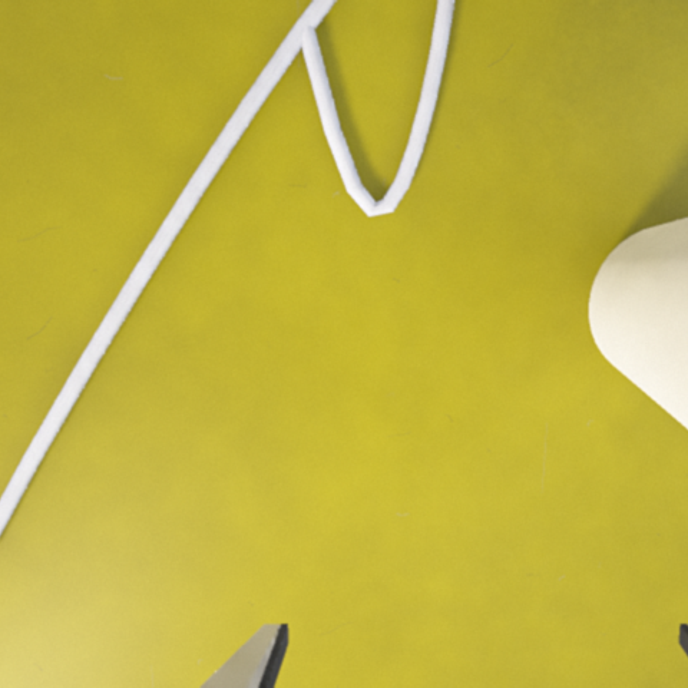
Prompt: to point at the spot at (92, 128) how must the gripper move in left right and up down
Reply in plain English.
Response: 0.120 m to the left and 0.122 m up in the end effector's frame.

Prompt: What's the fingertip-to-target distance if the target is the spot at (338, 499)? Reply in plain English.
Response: Around 0.107 m to the spot at (338, 499).

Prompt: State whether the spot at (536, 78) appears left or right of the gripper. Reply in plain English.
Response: That's right.

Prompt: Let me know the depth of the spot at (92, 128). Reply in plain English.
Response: 0.180 m from the camera.

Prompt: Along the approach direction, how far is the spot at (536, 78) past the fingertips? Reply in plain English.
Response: Still 0.102 m.

